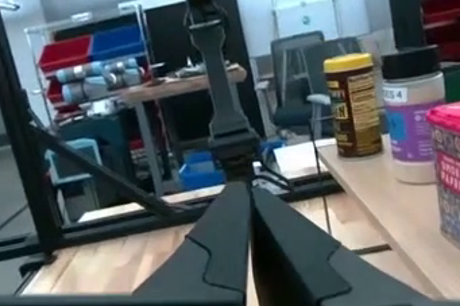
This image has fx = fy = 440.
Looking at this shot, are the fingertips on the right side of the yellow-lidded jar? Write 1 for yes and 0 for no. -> 0
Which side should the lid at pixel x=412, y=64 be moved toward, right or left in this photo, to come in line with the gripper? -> left
